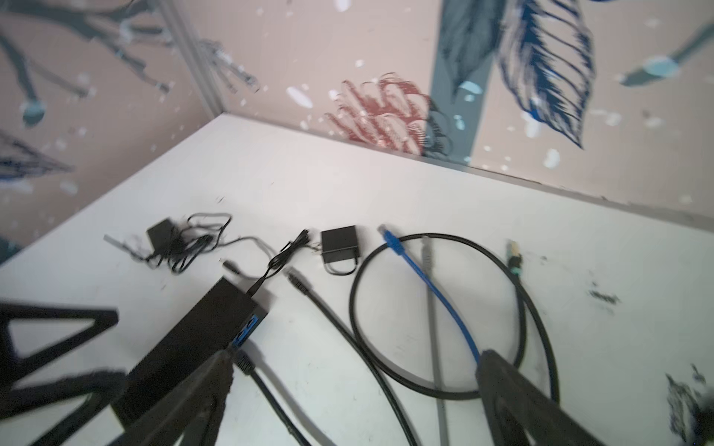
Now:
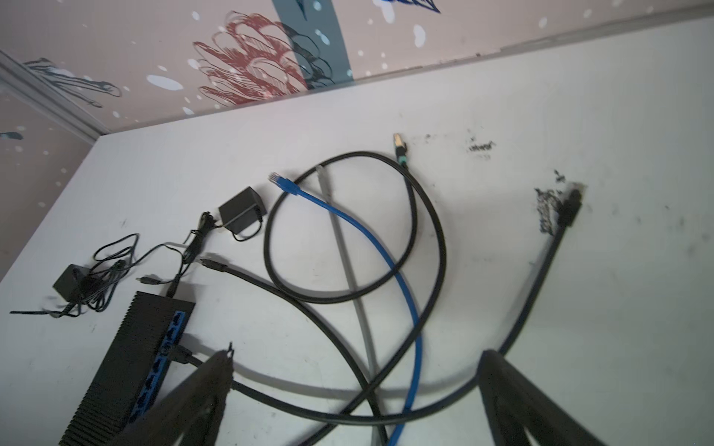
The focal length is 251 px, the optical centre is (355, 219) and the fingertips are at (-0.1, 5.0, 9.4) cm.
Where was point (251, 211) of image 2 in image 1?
[350, 250]
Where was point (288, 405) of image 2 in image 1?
out of view
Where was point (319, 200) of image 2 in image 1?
[420, 271]
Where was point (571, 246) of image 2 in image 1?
out of view
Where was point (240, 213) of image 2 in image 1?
[341, 248]
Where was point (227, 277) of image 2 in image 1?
[306, 302]
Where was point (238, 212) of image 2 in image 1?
[340, 246]
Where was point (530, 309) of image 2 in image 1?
out of view
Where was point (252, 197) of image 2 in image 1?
[355, 237]
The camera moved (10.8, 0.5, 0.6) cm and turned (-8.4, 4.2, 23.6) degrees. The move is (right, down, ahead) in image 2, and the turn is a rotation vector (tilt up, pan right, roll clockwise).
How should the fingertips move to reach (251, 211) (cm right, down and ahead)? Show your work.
Match in image 1: (350, 250)
Lens distortion: small
With the camera's turn undone = (350, 250) rotated by (8.4, -4.2, -23.6) degrees = (337, 217)
Shift in x = 337 - 251 = 86 px
Pixels from centre = 337 - 355 = -18 px
Depth = (focal length × move right - pixels from centre × move ahead) / shift = (251 × 10.8 - (-18) × 0.6) / 86 = (2710.8 - (-10.8)) / 86 = 2721.6 / 86 = 31.6 cm
Right of the camera = (x - centre x) × depth / focal length = (251 - 355) × 31.6 / 251 = -13.1 cm
Down from the camera = (y - centre y) × depth / focal length = (211 - 219) × 31.6 / 251 = -1.0 cm
Offset = (right, down, depth) - fingertips = (-13.1, -1.0, 31.6) - (-0.1, 5.0, 9.4) = (-13.0, -6.0, 22.2) cm
Between the fingers? no
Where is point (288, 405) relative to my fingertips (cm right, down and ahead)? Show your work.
Match in image 1: out of view, so can't triangulate
Estimated depth ≈ 21.2 cm
Right of the camera ≈ -5.7 cm
Down from the camera ≈ 14.7 cm
Offset = (right, down, depth) - fingertips = (-5.7, 14.7, 21.2) - (-0.1, 5.0, 9.4) = (-5.6, 9.7, 11.8) cm
Between the fingers? no
